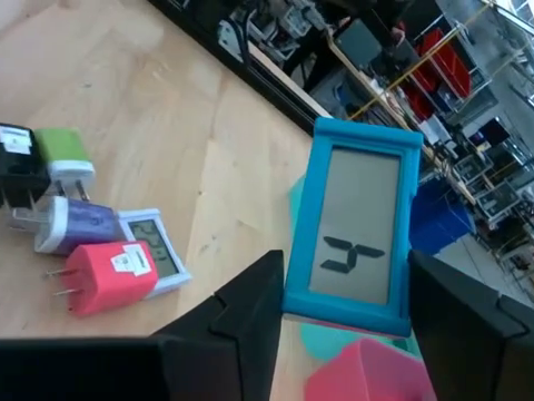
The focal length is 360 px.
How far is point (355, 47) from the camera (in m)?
2.047
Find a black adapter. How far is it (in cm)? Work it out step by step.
Location: (0, 160)
Edges: (1, 124), (4, 204)
Size in pixels = sqrt((4 - 1)^2 + (204 - 124)^2) = 80 px
Real size: about 4.6 cm
Distance = focal length * real size / size in pixels = 360 * 4.6 / 80 = 20.7 cm
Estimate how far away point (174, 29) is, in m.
0.499
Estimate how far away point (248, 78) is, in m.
0.577
